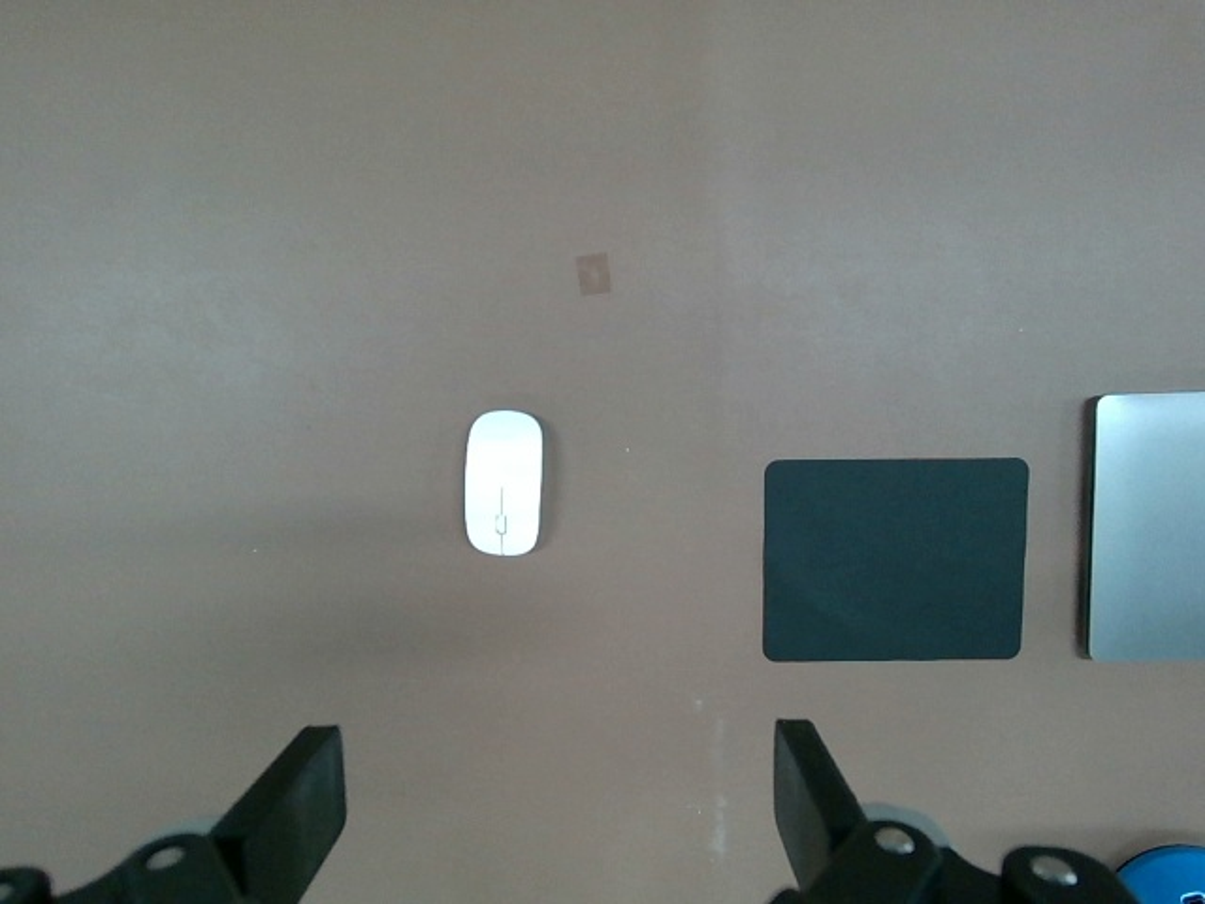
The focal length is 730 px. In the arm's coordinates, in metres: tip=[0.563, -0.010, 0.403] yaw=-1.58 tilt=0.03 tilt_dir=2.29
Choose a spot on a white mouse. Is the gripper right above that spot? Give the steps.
White mouse: pixel (503, 483)
Going straight down, the gripper lands at: (608, 482)
Error right in the picture ≈ -0.080 m
Error up in the picture ≈ 0.002 m
Picture right, in the arm's axes = (cos(yaw), sin(yaw)) = (cos(-1.58), sin(-1.58)) = (-0.009, -1.000)
Picture up, in the arm's axes = (-sin(yaw), cos(yaw)) = (1.000, -0.009)
Move = error right · picture right + error up · picture up = -0.080 · (-0.009, -1.000) + 0.002 · (1.000, -0.009) = (0.003, 0.080) m
New position = tip + move = (0.563, -0.010) + (0.003, 0.080) = (0.566, 0.070) m
Length of the move = √(0.003² + 0.080²) = 0.080 m
Lined up (within 0.02 m)? 0.080 ≥ 0.02, so no
